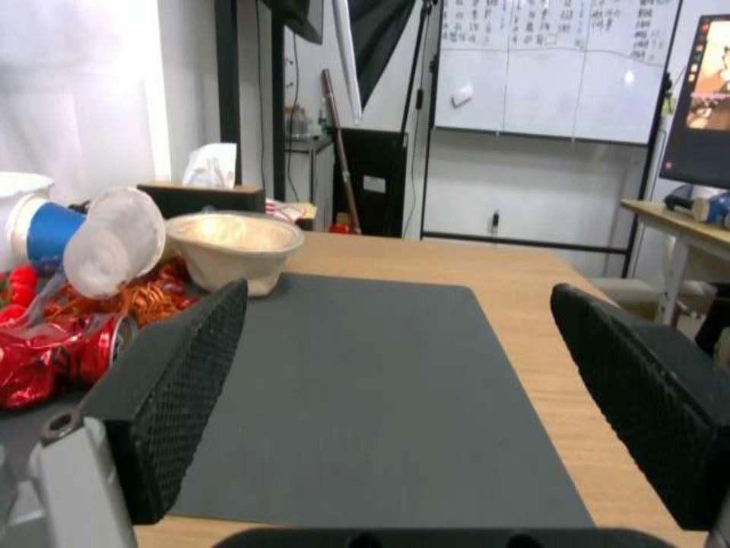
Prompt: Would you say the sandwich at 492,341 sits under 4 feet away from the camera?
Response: sandwich not found

Prompt: camera to the whiteboard at 562,69 distance pls
No need to be exact.
Response: ~8 feet

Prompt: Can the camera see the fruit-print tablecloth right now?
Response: nope

Prompt: Looking at this photo, what's the depth of the point at 379,188? No need to be exact.
Response: ~9 feet

Prompt: What's the range from the camera to the point at 376,139? No need to be exact.
Response: ~9 feet

